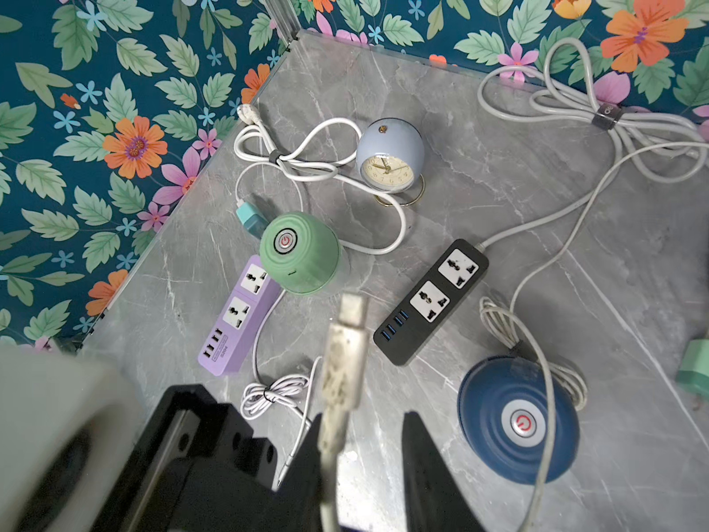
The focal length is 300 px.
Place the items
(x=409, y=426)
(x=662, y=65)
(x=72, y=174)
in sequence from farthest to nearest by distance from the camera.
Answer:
(x=72, y=174), (x=662, y=65), (x=409, y=426)

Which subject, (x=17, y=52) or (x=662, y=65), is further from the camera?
(x=17, y=52)

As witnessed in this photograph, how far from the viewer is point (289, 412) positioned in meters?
0.390

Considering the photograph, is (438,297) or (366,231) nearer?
(438,297)

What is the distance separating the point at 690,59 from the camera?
30.1 cm

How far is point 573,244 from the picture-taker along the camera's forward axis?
13.77 inches

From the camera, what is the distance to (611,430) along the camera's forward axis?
0.294m

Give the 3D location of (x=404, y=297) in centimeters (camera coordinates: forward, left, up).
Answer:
(38.9, -6.6, -3.8)

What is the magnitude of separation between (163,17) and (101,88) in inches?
5.64

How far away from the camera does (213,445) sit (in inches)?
5.23

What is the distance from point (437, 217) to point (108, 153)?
21.58 inches

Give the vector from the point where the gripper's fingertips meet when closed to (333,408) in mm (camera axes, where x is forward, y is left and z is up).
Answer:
(-21, 7, 15)

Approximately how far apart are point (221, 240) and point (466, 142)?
41.6 centimetres

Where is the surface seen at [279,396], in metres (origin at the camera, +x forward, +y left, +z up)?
(0.372, 0.092, -0.150)

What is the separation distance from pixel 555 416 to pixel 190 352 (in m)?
0.465

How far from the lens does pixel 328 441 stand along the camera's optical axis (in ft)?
0.247

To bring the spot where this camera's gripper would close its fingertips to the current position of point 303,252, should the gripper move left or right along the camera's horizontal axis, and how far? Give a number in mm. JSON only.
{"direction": "left", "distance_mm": 56}

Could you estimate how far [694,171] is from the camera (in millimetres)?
312

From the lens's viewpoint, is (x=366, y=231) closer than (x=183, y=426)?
No

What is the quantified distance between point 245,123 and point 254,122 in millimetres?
21

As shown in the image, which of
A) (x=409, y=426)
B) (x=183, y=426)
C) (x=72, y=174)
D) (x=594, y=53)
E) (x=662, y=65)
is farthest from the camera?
(x=72, y=174)

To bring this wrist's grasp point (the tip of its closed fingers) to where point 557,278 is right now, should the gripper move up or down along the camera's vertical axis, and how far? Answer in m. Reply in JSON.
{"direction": "up", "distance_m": 0.035}

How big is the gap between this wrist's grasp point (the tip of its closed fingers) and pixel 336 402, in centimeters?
2.8

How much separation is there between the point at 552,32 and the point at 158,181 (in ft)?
2.216

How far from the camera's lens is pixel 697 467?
26.9 cm

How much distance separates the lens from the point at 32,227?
467 millimetres

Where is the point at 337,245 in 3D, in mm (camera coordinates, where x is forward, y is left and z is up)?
(367, 19, 24)
